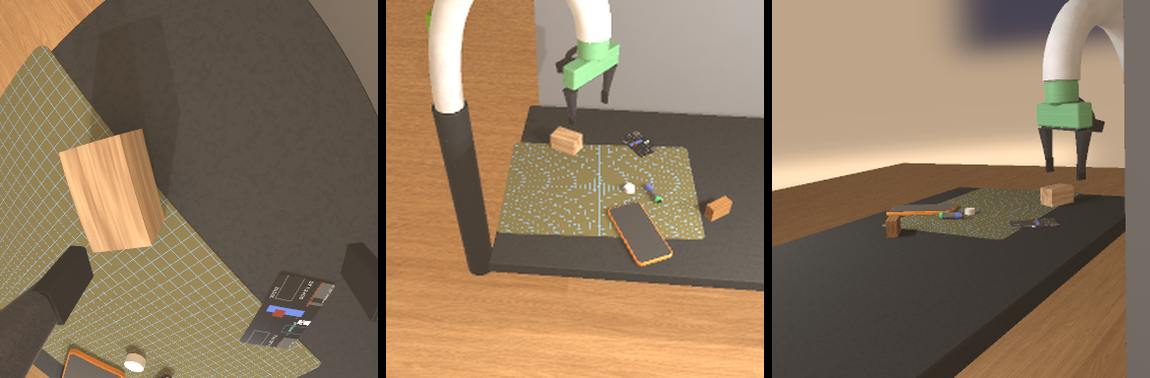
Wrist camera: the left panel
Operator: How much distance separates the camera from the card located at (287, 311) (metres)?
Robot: 0.187 m
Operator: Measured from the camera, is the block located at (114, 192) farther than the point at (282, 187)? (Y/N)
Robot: N
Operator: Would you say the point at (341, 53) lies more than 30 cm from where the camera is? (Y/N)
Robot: N
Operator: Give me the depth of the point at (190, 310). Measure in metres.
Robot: 0.197 m
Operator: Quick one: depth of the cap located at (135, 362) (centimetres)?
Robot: 21.6 cm
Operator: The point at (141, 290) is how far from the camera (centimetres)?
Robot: 19.5 cm
